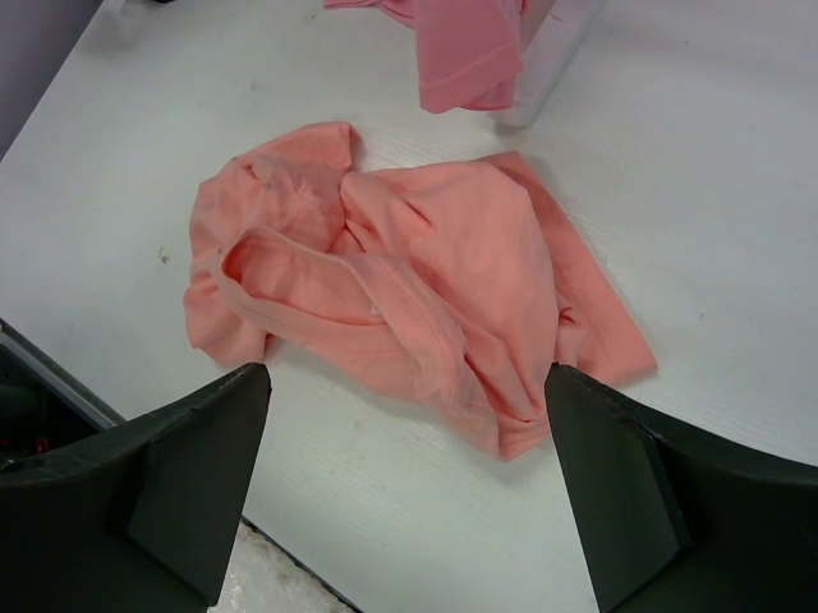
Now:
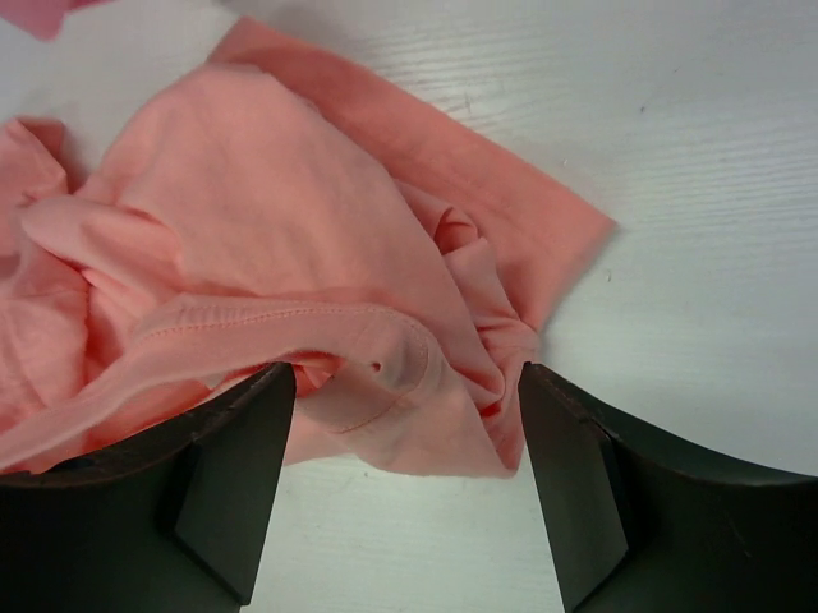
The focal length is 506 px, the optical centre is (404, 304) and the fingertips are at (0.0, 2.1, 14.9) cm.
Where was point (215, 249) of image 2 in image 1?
[448, 246]
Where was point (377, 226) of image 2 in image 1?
[536, 286]
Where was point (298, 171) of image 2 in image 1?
[513, 238]
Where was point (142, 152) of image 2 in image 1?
[425, 181]
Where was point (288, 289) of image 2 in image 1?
[471, 287]
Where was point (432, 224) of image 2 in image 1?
[555, 309]
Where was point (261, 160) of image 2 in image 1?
[498, 221]
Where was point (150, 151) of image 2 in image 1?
[433, 183]
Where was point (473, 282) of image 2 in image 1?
[562, 350]
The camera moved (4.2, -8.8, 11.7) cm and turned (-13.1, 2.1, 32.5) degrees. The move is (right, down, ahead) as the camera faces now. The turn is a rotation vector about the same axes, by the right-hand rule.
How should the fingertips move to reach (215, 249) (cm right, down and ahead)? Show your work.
Match in image 1: (448, 246)
Lens distortion: small
With the camera's turn undone = (448, 246) rotated by (13.1, -2.1, -32.5) degrees = (359, 119)
Shift in x = 359 - 215 = 144 px
Pixels from centre = 359 - 404 = -45 px
Depth = (focal length × move right - pixels from centre × move ahead) / shift = (506 × 4.2 - (-45) × 11.7) / 144 = (2125.2 - (-526.5)) / 144 = 2651.7 / 144 = 18.4 cm
Right of the camera = (x - centre x) × depth / focal length = (215 - 404) × 18.4 / 506 = -6.9 cm
Down from the camera = (y - centre y) × depth / focal length = (249 - 304) × 18.4 / 506 = -2.0 cm
From the fingertips = (right, down, depth) - fingertips = (-6.9, -2.0, 18.4) - (0.0, 2.1, 14.9) = (-6.9, -4.1, 3.5) cm
Between the fingers? no
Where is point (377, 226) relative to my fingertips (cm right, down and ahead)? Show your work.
Match in image 1: (536, 286)
Lens distortion: small
With the camera's turn undone = (536, 286) rotated by (13.1, -2.1, -32.5) degrees = (459, 107)
Shift in y = 107 - 226 = -119 px
Pixels from centre = 107 - 304 = -197 px
Depth = (focal length × move down - pixels from centre × move ahead) / shift = (506 × (-8.8) - (-197) × 11.7) / (-119) = (-4452.8 - (-2304.9)) / (-119) = -2147.9 / (-119) = 18.0 cm
Right of the camera = (x - centre x) × depth / focal length = (377 - 404) × 18.0 / 506 = -1.0 cm
Down from the camera = (y - centre y) × depth / focal length = (226 - 304) × 18.0 / 506 = -2.8 cm
From the fingertips = (right, down, depth) - fingertips = (-1.0, -2.8, 18.0) - (0.0, 2.1, 14.9) = (-1.0, -4.9, 3.1) cm
Between the fingers? no
